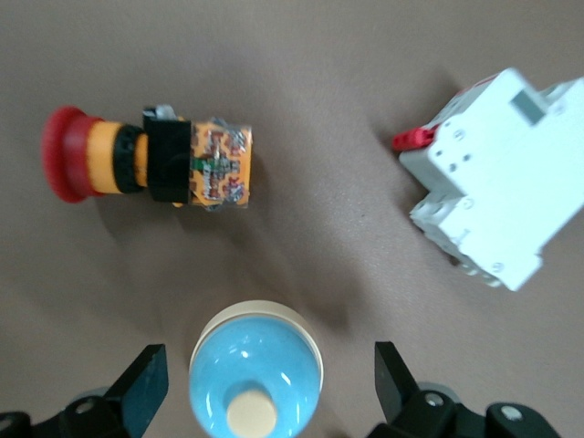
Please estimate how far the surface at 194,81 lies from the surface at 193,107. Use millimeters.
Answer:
11 mm.
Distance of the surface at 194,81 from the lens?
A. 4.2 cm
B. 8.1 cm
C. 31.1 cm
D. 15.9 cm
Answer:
D. 15.9 cm
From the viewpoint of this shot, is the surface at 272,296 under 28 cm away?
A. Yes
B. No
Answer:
A. Yes
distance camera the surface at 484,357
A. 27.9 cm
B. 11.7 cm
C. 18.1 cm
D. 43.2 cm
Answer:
C. 18.1 cm
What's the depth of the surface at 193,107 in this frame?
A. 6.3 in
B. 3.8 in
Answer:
A. 6.3 in
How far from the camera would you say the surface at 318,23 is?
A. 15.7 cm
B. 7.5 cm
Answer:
A. 15.7 cm
